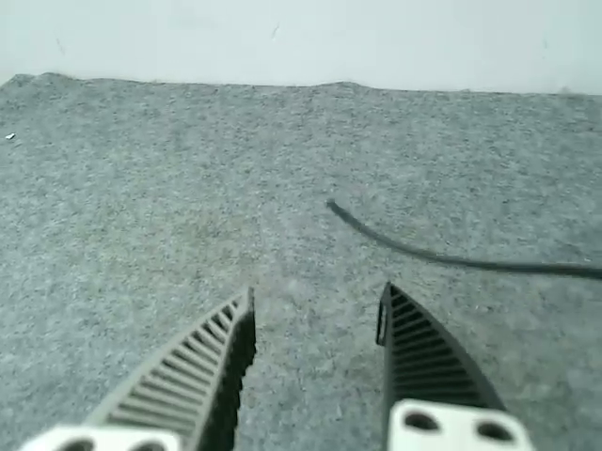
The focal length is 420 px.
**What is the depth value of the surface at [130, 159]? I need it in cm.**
Around 34.5 cm

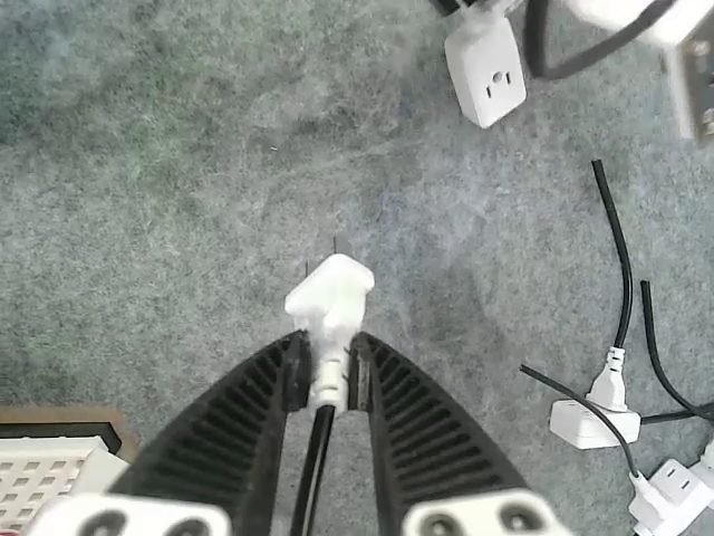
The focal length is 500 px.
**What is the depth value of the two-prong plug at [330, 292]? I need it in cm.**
Around 13.4 cm

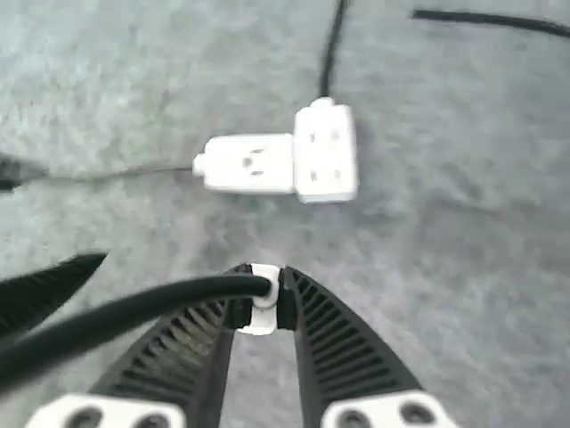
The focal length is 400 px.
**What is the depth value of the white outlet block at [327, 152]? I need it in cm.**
Around 20.8 cm

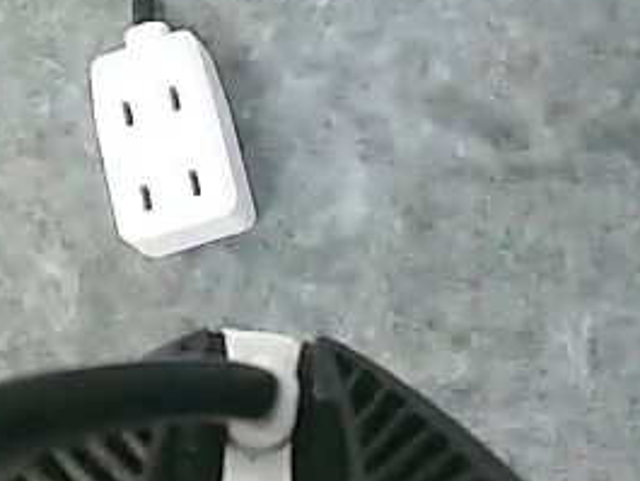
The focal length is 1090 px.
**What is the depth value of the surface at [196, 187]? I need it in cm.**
Around 25.4 cm

